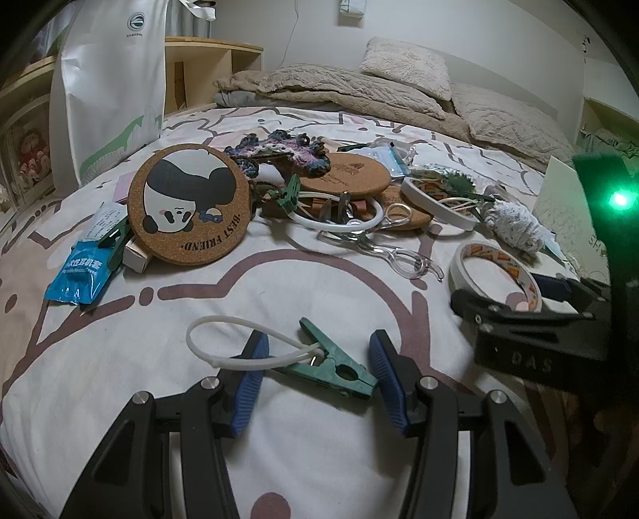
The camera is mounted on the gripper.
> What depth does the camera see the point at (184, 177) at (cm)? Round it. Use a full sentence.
The camera is separated from the point at (184, 177) by 16 centimetres.
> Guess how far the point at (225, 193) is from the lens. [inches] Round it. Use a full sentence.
The depth of the point at (225, 193) is 7 inches.
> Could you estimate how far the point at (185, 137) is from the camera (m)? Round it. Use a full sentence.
The point at (185, 137) sits 0.44 metres from the camera.
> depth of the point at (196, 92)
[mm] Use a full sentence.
The point at (196, 92) sits 816 millimetres from the camera.
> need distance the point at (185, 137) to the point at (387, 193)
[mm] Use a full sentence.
In the real scene, the point at (185, 137) and the point at (387, 193) are separated by 482 millimetres, point to point.
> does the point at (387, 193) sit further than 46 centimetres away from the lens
No.
